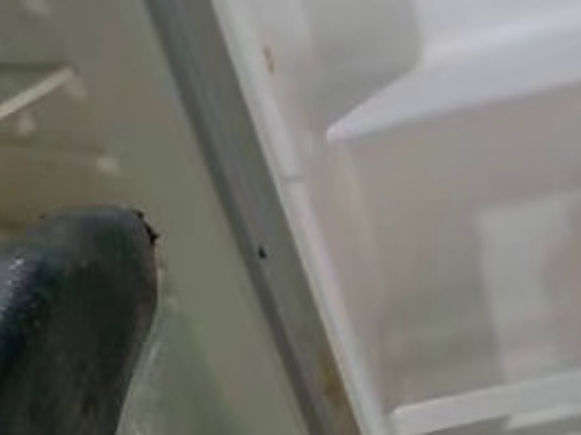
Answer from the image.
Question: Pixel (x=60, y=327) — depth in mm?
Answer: 77

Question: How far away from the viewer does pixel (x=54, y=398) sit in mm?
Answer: 76

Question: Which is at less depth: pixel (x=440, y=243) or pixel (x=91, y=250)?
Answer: pixel (x=91, y=250)

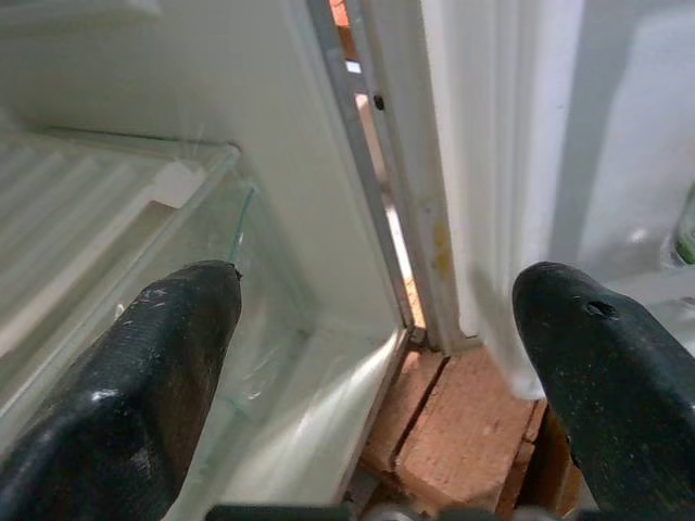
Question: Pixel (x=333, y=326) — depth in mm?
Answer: 441

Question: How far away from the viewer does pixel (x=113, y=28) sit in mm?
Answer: 257

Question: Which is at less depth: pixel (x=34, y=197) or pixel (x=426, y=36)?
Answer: pixel (x=426, y=36)

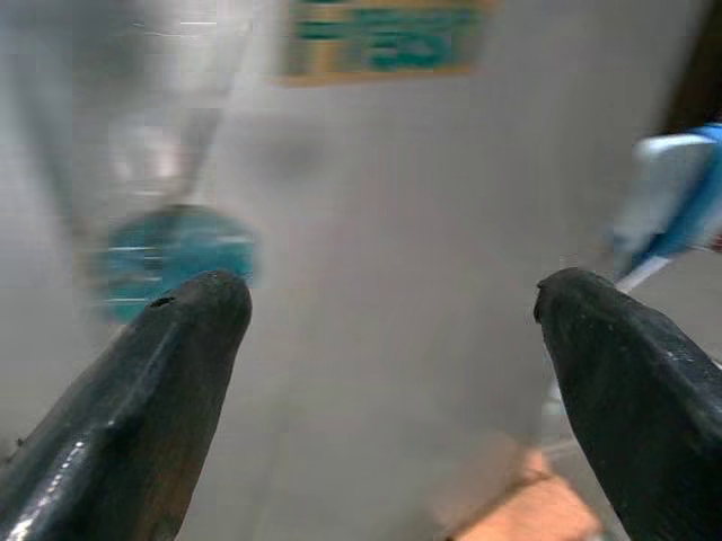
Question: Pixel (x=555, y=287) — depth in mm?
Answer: 96

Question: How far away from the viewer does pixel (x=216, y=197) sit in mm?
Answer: 230

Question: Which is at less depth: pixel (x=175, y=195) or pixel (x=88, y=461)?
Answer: pixel (x=88, y=461)

